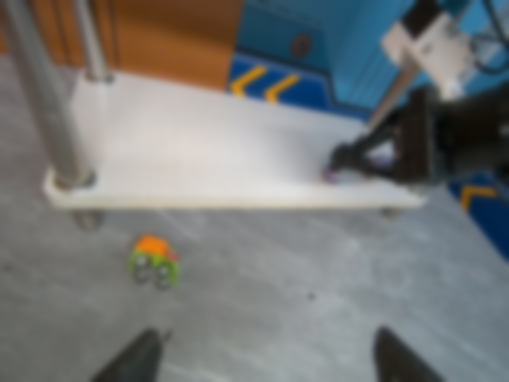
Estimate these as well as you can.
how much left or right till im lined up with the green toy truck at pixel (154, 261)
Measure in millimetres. 107 mm left
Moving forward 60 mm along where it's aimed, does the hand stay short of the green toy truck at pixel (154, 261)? yes
